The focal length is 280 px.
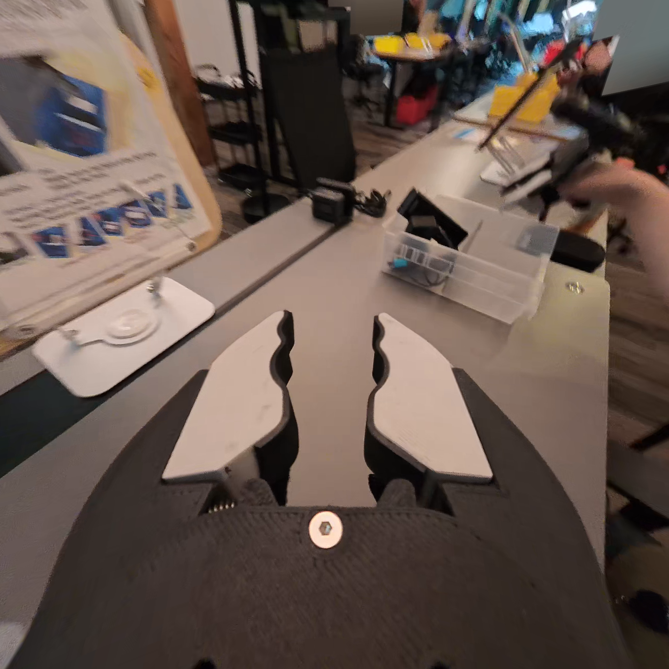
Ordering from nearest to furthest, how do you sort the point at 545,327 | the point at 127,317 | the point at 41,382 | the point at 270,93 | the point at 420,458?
the point at 420,458
the point at 41,382
the point at 127,317
the point at 545,327
the point at 270,93

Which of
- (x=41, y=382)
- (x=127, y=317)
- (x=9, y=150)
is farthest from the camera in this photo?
(x=127, y=317)

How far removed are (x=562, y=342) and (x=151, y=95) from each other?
69.1 centimetres

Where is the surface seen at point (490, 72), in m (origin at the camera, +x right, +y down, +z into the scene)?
(2.721, -4.565, 4.887)

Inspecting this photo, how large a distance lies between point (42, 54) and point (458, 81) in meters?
6.322

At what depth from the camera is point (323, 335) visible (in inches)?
18.59

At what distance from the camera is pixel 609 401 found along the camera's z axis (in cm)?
123.1

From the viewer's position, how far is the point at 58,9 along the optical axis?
252 millimetres

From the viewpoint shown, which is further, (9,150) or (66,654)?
(9,150)

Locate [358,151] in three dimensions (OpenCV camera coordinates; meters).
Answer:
(0.276, -2.087, 3.200)

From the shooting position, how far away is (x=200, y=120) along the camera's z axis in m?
2.491

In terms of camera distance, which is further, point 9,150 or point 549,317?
point 549,317

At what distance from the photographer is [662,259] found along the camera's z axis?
0.387 metres

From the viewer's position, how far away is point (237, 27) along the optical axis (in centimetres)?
141.6

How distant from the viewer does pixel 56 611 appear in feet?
0.145

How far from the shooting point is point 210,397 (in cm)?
8.2

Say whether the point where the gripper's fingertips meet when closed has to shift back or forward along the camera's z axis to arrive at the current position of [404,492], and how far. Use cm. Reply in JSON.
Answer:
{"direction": "back", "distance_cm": 8.5}

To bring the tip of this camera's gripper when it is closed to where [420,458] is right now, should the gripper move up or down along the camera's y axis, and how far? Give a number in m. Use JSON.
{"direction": "down", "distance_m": 0.038}

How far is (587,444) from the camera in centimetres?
36.9

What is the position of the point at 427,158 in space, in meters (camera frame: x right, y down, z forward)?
(0.377, -0.715, 1.139)

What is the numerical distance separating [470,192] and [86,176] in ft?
3.310

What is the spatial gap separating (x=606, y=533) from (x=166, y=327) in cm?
73.6

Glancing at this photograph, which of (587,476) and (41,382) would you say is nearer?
(587,476)

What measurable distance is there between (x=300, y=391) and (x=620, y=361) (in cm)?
175.5

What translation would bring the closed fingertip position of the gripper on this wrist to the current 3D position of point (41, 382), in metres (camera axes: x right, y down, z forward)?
(-0.407, 0.075, 0.246)

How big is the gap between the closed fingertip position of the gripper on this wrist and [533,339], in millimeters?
491

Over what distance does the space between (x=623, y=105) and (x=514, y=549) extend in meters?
2.411
